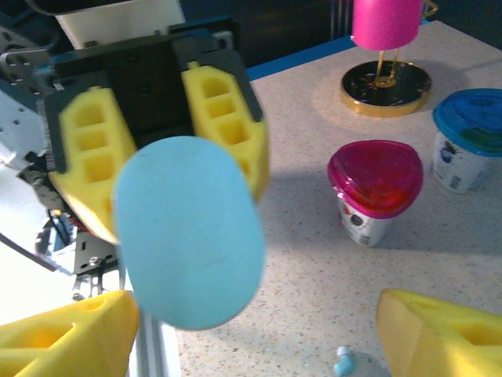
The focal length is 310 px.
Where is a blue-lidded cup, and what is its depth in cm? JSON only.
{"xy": [467, 118], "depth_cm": 34.7}
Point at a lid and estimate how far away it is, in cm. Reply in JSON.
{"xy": [375, 174], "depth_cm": 31.5}
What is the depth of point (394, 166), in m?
0.32
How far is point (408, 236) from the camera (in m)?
0.38
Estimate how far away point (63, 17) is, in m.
0.13
